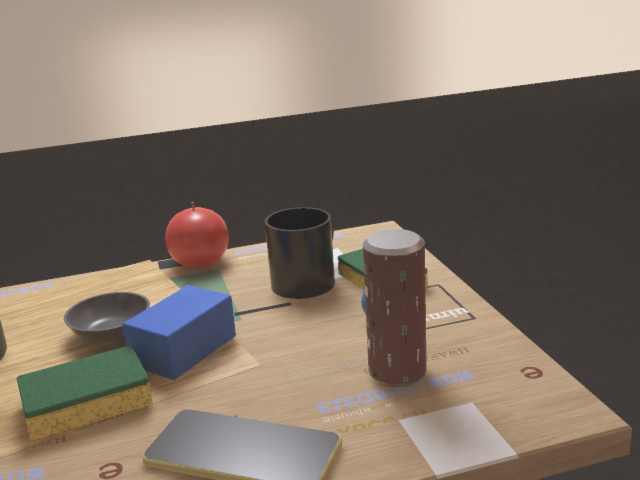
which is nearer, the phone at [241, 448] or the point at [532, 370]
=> phone at [241, 448]
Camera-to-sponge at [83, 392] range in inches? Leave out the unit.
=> 26.1
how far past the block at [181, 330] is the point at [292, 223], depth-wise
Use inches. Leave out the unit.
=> 7.4
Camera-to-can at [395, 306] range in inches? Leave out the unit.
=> 25.9
